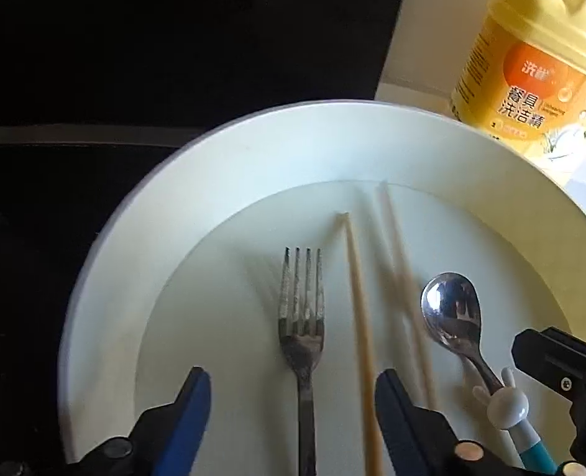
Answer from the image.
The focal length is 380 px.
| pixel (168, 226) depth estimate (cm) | 18 |
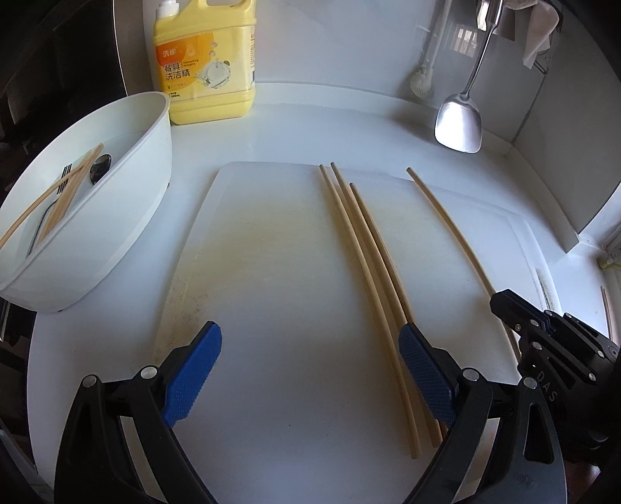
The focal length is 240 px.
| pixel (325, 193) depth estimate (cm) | 20 |
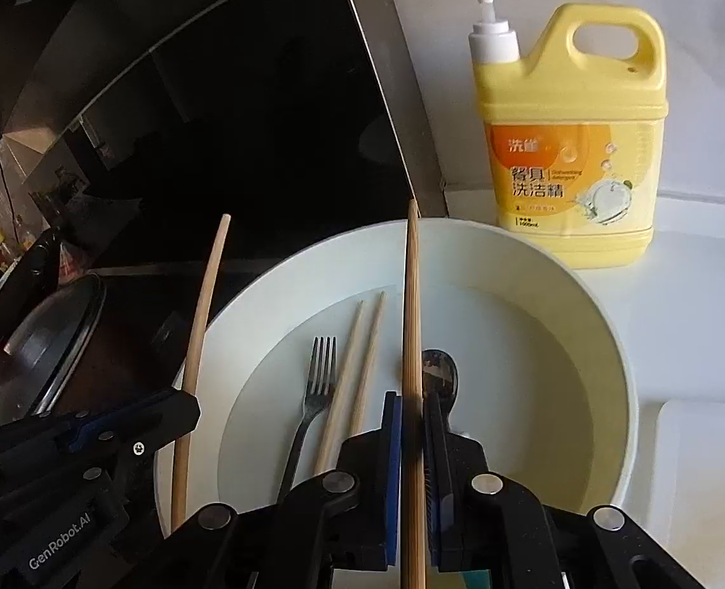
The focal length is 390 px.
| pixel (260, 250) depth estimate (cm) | 46 |
